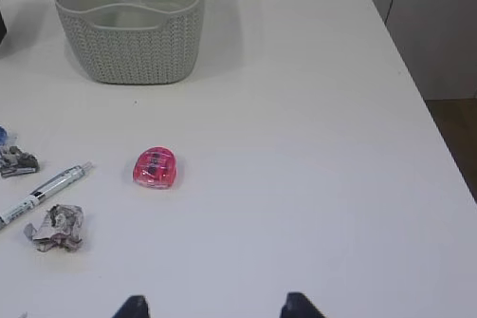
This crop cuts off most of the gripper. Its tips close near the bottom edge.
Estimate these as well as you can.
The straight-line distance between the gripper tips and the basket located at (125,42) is 414 mm.
